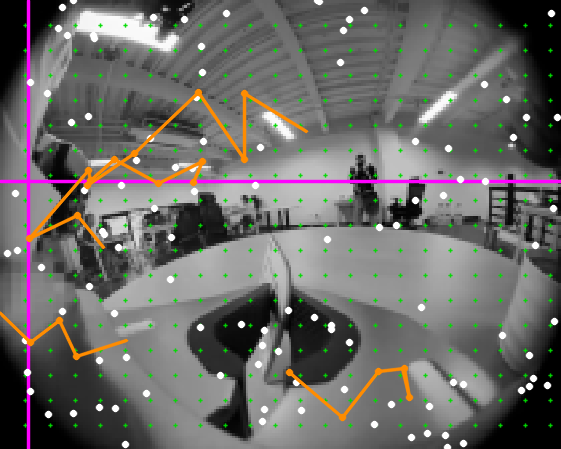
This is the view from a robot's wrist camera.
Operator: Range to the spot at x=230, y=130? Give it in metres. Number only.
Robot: 3.16
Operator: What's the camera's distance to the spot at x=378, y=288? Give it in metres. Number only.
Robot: 0.21
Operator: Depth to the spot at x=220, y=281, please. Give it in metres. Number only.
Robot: 0.29
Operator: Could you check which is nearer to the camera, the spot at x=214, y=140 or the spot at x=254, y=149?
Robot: spot at x=214, y=140
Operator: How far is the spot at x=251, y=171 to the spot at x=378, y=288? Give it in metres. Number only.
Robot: 4.88
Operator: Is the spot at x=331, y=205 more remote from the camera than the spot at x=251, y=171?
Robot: no
